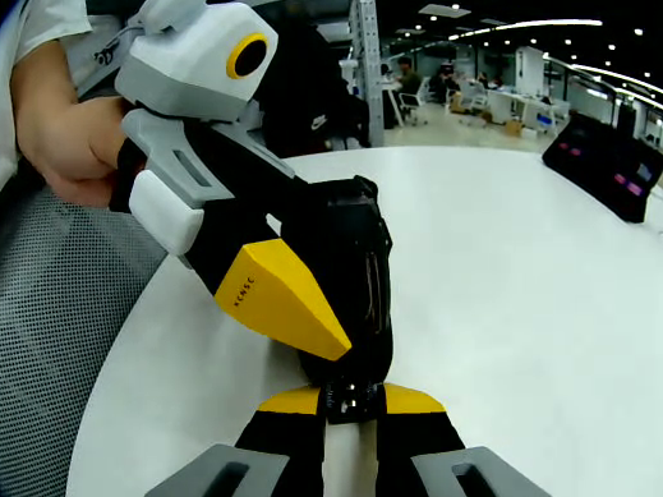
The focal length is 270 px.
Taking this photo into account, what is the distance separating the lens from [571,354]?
0.364 ft

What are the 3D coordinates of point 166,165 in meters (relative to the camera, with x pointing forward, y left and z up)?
(0.075, 0.055, 0.027)

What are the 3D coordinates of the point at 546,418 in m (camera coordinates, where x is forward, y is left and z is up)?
(0.087, -0.111, -0.091)

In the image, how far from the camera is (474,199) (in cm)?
28.7

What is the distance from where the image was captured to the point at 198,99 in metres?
0.09

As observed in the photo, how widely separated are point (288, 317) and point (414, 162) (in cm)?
38.8

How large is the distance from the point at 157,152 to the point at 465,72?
656.2 centimetres

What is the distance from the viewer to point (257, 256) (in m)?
0.08

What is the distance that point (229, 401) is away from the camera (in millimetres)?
133

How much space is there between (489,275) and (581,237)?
0.496 ft

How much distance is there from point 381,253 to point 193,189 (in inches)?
2.99

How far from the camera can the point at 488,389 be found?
0.12 meters

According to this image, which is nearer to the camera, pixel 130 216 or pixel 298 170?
pixel 130 216

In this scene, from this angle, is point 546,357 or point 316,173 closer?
point 546,357

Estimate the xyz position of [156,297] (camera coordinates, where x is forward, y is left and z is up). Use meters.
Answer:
(0.217, 0.168, -0.045)

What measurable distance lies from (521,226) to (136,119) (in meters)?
0.32

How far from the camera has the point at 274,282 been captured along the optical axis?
0.08 metres

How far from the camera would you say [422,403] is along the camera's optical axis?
79mm

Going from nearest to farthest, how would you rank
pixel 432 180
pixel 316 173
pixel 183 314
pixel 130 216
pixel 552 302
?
pixel 552 302, pixel 183 314, pixel 130 216, pixel 432 180, pixel 316 173

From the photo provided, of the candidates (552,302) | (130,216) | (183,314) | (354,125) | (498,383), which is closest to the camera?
(498,383)

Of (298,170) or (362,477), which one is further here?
(298,170)

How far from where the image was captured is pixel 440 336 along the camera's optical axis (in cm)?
15.2

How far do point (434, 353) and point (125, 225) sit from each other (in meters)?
0.32
